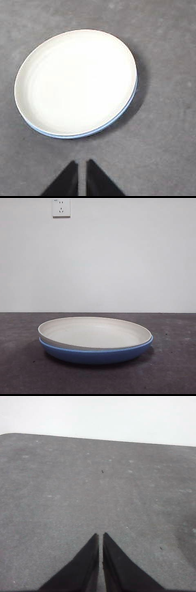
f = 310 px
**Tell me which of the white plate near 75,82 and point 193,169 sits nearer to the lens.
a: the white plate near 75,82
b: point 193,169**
b

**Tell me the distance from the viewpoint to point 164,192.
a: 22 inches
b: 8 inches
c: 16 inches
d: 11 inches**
c

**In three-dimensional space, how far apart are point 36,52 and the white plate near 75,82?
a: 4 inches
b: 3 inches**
a

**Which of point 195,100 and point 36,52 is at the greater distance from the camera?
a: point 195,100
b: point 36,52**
b

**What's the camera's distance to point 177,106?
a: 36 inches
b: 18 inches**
b

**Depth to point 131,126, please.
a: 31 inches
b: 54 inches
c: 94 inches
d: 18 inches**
d

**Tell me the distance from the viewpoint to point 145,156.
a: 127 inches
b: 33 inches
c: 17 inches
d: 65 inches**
c

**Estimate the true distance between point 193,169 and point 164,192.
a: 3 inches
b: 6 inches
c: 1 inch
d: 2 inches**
d

